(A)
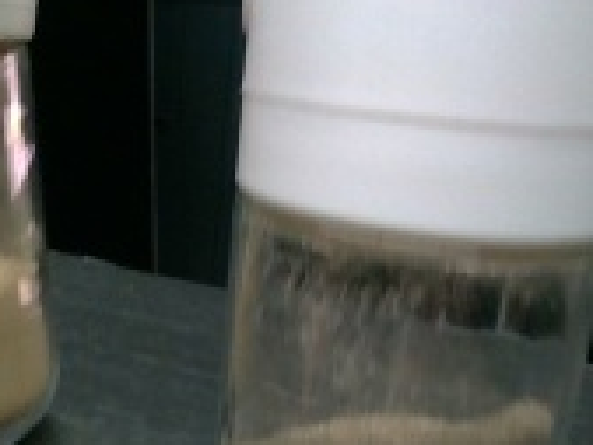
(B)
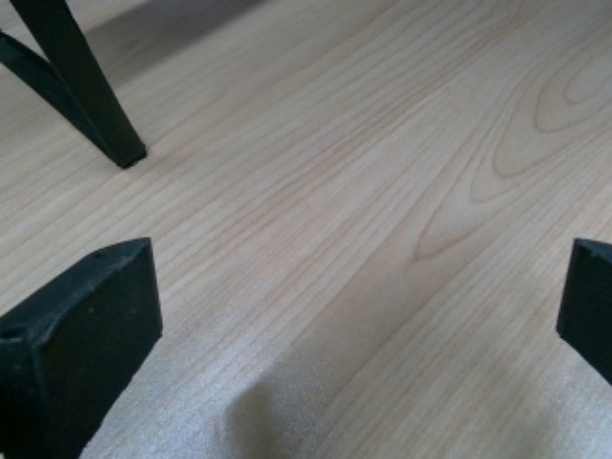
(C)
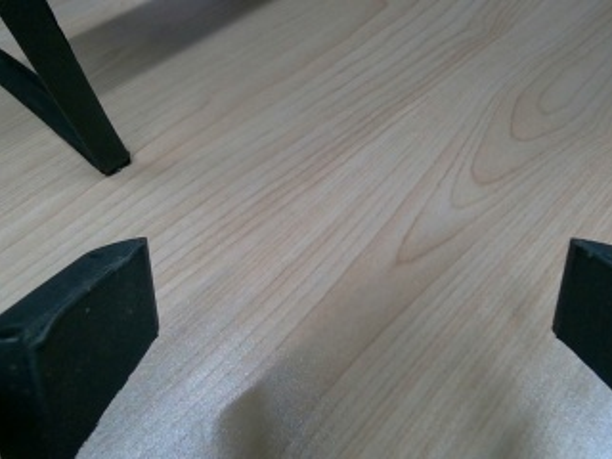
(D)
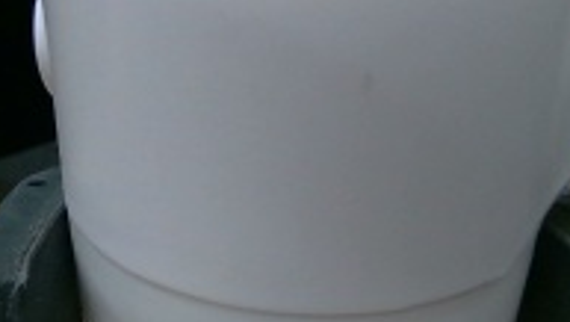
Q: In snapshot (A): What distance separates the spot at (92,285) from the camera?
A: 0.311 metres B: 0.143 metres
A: A: 0.311 metres
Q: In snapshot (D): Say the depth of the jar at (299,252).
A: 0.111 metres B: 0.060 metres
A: B: 0.060 metres
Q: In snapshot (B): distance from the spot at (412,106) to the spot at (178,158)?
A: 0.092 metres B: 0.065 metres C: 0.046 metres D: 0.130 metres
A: D: 0.130 metres
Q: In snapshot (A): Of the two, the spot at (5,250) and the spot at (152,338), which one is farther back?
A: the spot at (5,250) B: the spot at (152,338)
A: B: the spot at (152,338)
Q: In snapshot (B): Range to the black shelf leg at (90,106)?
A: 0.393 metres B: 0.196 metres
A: B: 0.196 metres
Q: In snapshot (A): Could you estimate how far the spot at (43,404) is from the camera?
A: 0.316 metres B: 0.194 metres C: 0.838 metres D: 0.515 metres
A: B: 0.194 metres
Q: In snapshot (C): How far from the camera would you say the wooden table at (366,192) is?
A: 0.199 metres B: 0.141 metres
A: A: 0.199 metres
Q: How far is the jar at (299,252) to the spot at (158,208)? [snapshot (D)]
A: 0.014 metres
